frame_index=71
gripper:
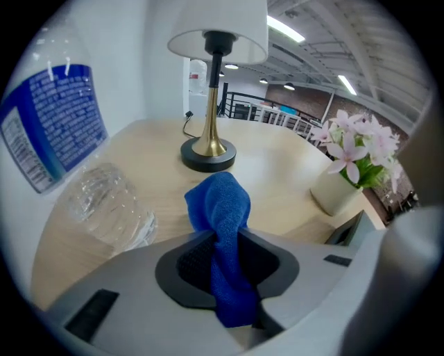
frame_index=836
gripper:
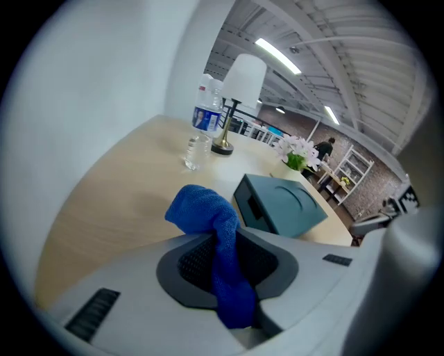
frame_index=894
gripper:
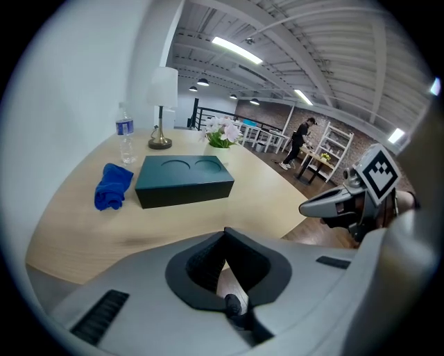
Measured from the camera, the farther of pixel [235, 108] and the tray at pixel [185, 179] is pixel [235, 108].
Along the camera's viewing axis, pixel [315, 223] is 125.3 centimeters out.
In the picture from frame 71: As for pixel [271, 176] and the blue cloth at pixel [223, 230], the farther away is pixel [271, 176].
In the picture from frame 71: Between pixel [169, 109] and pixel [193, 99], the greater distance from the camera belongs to pixel [193, 99].
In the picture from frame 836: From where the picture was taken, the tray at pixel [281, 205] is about 18.7 centimeters away.
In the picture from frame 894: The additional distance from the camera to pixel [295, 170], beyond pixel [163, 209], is 263.4 centimeters.
